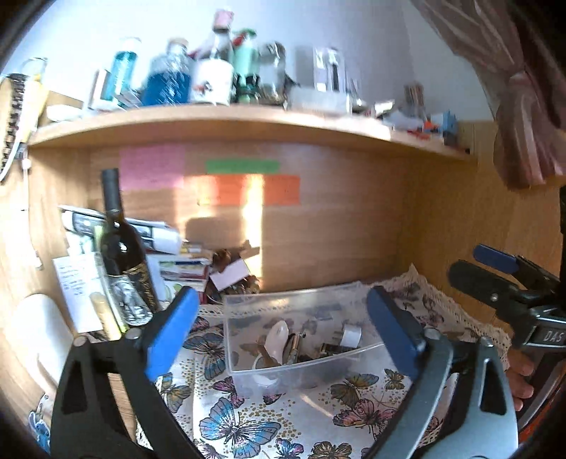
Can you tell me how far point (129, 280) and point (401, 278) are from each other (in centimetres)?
57.6

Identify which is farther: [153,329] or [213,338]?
[213,338]

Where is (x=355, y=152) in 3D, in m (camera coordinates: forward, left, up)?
(0.449, -0.160, 0.171)

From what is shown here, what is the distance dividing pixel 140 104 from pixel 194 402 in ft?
1.227

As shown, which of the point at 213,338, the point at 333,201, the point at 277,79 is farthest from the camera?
the point at 333,201

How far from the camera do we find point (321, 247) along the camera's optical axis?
49.8 cm

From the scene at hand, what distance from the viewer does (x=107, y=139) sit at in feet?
0.748

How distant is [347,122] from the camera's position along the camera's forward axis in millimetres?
212

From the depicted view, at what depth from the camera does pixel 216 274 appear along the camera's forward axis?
1.225ft

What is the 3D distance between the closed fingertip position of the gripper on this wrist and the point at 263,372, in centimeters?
14.0

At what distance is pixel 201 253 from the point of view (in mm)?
372

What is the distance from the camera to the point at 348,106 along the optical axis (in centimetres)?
18.6

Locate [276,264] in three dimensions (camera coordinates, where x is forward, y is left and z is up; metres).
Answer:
(0.481, 0.017, -0.082)

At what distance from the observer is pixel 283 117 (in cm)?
19.6

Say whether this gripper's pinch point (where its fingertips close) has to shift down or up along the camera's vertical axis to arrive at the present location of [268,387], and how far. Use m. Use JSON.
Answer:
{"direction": "down", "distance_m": 0.165}

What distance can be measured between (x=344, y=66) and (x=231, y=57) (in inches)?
10.44

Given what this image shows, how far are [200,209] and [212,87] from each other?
0.258 metres

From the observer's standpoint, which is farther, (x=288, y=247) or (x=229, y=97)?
(x=288, y=247)

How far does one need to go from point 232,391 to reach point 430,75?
2.697 feet

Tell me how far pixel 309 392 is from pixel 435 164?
20.62 inches

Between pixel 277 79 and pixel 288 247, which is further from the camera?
pixel 288 247

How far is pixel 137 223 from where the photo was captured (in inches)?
10.32

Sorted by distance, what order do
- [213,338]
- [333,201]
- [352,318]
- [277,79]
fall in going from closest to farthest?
[277,79]
[213,338]
[352,318]
[333,201]

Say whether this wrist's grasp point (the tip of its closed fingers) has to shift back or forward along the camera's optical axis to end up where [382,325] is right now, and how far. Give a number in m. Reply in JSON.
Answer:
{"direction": "back", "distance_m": 0.043}

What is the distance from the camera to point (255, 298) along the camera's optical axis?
1.183 ft

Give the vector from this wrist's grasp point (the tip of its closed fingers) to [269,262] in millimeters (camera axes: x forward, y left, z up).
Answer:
(346, 31, -41)

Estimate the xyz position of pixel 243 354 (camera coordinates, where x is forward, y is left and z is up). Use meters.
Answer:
(0.294, 0.062, -0.197)
